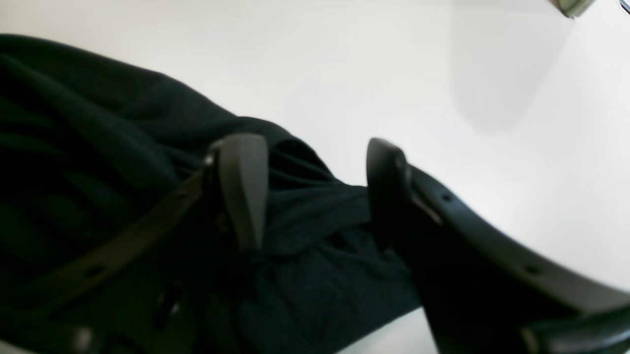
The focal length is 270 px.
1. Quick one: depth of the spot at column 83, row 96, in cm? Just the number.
16
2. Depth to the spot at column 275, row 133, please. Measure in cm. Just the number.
15
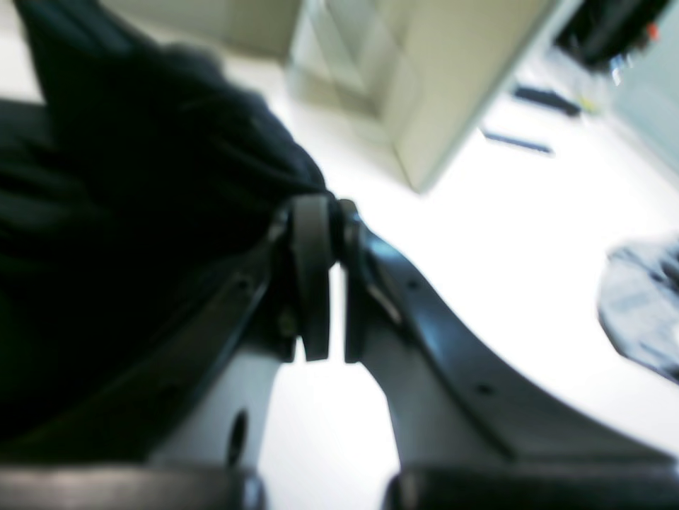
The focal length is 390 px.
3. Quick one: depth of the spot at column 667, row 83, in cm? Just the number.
96
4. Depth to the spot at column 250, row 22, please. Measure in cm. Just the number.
58
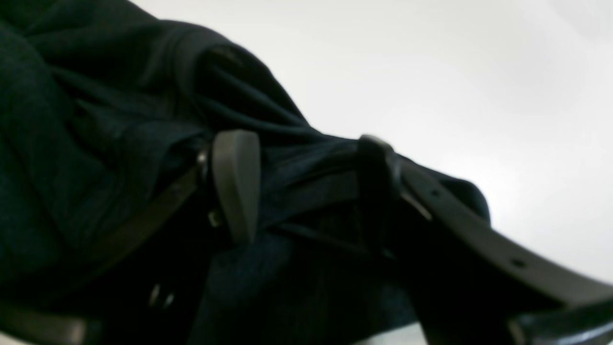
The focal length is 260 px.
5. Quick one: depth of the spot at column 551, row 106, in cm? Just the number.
13
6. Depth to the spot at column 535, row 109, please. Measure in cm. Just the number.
13
